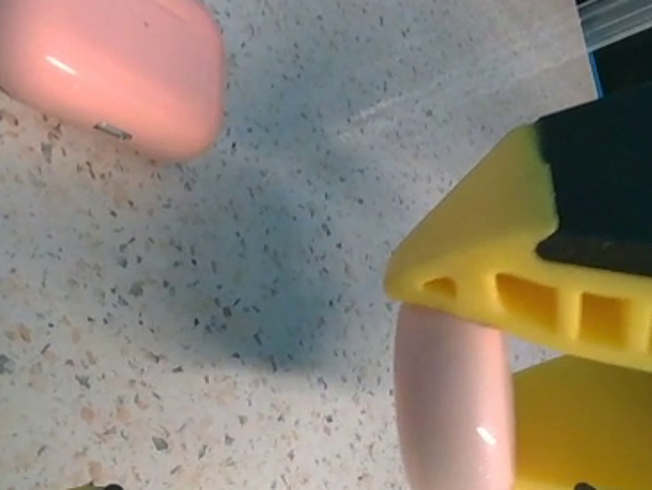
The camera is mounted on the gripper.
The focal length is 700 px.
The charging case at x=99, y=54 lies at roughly 14.3 centimeters from the camera.
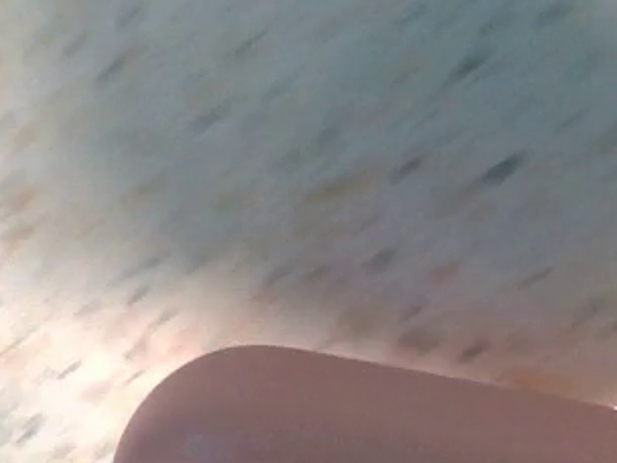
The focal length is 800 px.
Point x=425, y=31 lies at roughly 8.7 centimeters from the camera.
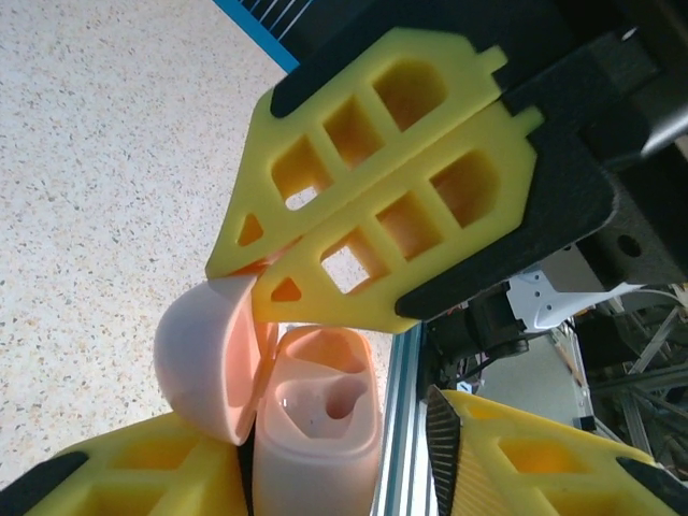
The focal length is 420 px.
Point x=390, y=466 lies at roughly 43.6 centimeters from the camera.
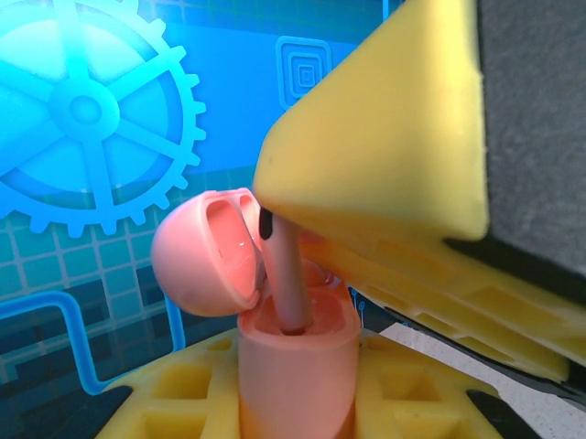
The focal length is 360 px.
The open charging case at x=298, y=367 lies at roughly 5.4 centimeters from the camera.
